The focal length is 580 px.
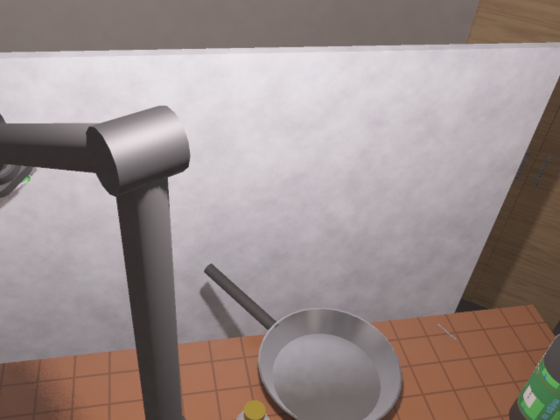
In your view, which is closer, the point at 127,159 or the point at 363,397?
the point at 127,159

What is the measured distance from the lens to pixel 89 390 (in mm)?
938

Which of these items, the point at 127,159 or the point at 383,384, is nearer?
the point at 127,159

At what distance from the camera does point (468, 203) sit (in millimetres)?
1252

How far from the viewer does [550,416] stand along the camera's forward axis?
0.900m

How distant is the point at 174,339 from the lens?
0.563 metres

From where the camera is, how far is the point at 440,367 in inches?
41.08

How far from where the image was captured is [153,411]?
0.619 metres

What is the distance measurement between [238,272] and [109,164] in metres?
0.849

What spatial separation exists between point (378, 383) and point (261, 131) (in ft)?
1.572

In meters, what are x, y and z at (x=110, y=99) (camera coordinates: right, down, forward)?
(-0.270, -0.176, 0.914)

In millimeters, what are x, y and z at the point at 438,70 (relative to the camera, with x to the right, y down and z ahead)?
(274, -241, 1015)

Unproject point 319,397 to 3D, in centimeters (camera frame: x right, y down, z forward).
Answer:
(6.6, 31.2, 96.7)

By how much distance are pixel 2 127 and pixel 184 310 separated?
786 mm

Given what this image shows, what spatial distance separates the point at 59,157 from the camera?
1.564ft

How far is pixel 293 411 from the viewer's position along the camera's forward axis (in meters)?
0.942

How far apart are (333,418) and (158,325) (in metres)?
0.510

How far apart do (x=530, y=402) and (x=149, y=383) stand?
24.79 inches

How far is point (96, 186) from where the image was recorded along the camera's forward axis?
101.7 cm

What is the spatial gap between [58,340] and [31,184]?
0.436m
